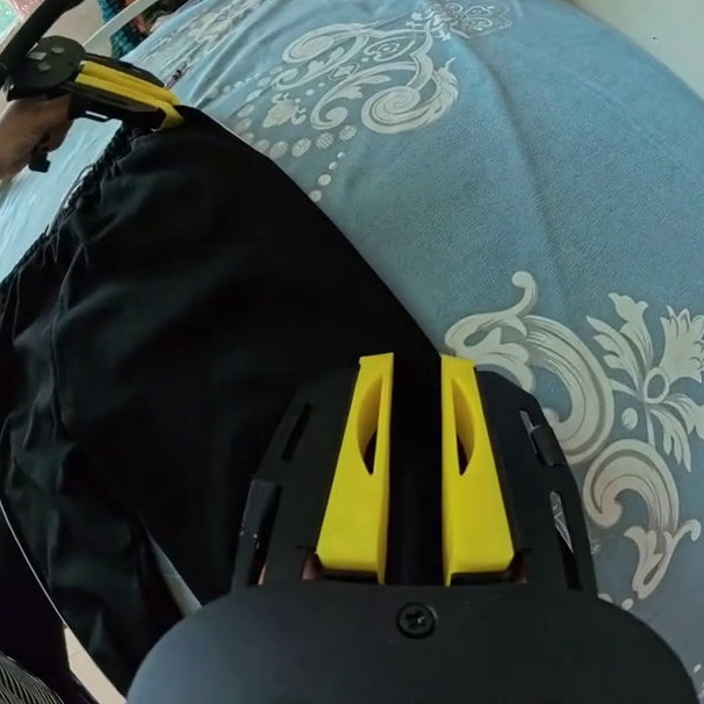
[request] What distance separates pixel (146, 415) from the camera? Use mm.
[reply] about 213 millimetres
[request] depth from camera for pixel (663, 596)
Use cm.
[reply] about 11.0 centimetres
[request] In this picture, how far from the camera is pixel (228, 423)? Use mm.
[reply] about 200 millimetres
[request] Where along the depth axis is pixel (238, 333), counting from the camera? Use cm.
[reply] about 20.4 centimetres
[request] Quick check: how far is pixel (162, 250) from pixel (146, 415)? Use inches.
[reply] about 4.8 inches
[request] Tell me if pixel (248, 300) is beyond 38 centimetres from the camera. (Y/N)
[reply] N
